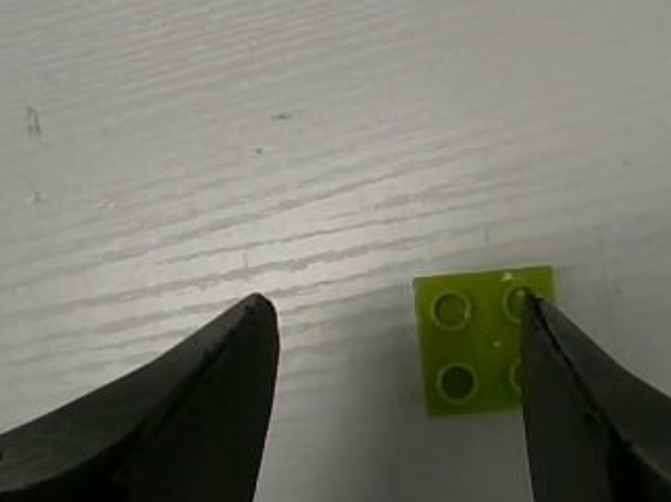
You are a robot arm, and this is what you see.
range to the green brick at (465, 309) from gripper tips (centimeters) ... 4
